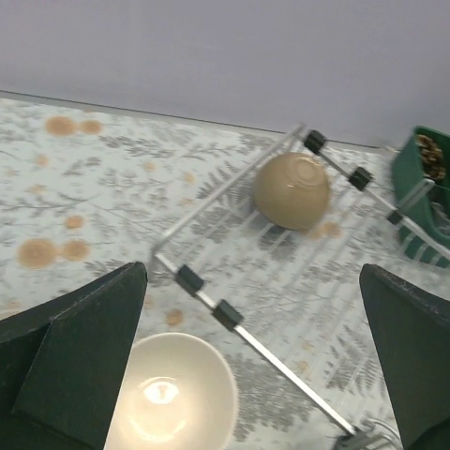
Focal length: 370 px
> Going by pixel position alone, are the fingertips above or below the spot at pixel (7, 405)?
above
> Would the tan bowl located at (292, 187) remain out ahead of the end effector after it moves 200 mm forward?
yes
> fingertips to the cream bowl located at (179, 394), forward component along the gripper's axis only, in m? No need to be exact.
0.02
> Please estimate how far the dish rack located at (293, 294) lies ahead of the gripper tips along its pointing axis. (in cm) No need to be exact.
16
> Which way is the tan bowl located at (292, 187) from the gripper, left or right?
right
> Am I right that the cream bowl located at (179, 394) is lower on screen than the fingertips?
yes
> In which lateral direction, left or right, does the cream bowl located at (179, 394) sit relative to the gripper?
left
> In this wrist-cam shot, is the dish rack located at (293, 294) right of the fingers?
yes
